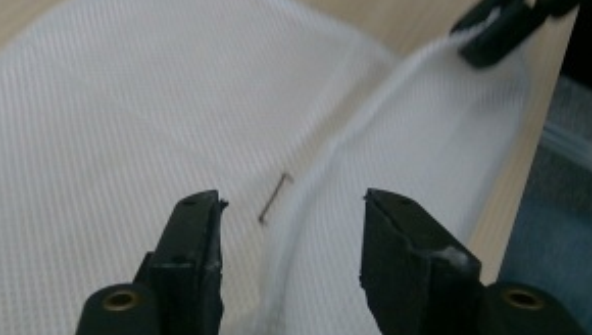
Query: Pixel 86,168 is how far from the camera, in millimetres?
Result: Approx. 226 millimetres
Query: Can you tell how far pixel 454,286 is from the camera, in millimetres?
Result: Approx. 73 millimetres
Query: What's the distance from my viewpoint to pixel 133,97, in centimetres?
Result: Approx. 25.8 centimetres
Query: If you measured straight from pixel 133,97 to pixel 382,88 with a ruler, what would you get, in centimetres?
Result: Approx. 16.0 centimetres
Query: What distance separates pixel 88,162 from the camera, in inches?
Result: Approx. 9.0 inches
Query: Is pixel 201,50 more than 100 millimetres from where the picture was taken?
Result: Yes
